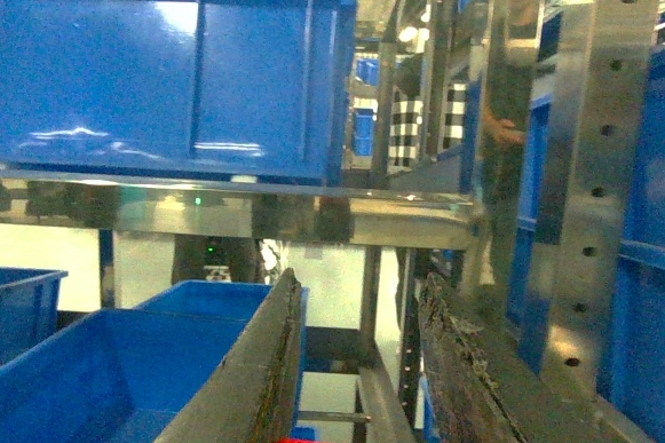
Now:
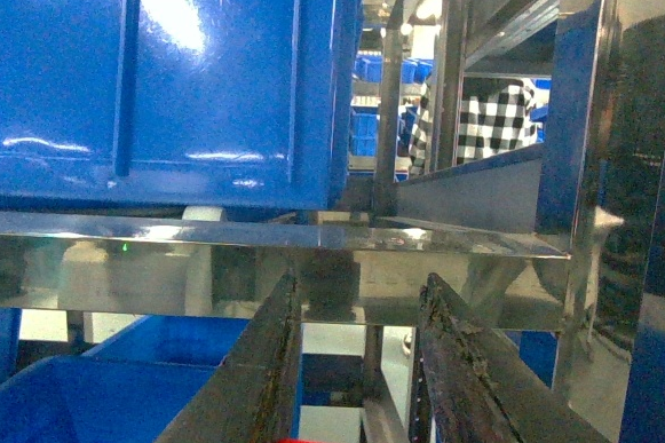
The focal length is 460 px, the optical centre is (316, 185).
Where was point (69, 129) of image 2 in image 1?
[155, 123]
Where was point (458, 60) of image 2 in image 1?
[443, 70]
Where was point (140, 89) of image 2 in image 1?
[202, 97]
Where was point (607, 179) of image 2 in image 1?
[494, 157]
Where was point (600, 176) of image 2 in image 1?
[490, 156]
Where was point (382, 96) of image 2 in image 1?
[379, 99]
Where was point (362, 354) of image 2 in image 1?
[358, 327]
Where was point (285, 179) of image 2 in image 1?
[299, 158]
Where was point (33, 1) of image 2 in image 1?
[134, 39]
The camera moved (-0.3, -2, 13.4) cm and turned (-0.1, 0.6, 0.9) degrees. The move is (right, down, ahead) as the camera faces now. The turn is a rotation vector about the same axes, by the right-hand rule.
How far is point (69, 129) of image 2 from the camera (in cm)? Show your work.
Match in image 1: (155, 123)
Lens distortion: small
Corrected for the turn = (155, 123) rotated by (0.1, -0.6, -0.9) degrees = (149, 125)
Disparity in x = 149 - 69 = 80 px
Pixels from centre = 149 - 316 = -167 px
Depth = (focal length × move right - pixels from centre × move ahead) / disparity = (460 × (-0.3) - (-167) × 13.4) / 80 = (-138 - (-2237.8)) / 80 = 2099.8 / 80 = 26.2 cm
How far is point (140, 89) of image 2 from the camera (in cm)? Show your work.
Match in image 1: (202, 97)
Lens distortion: small
Corrected for the turn = (202, 97) rotated by (0.1, -0.6, -0.9) degrees = (195, 98)
Disparity in x = 195 - 140 = 55 px
Pixels from centre = 195 - 316 = -121 px
Depth = (focal length × move right - pixels from centre × move ahead) / disparity = (460 × (-0.3) - (-121) × 13.4) / 55 = (-138 - (-1621.4)) / 55 = 1483.4 / 55 = 27.0 cm
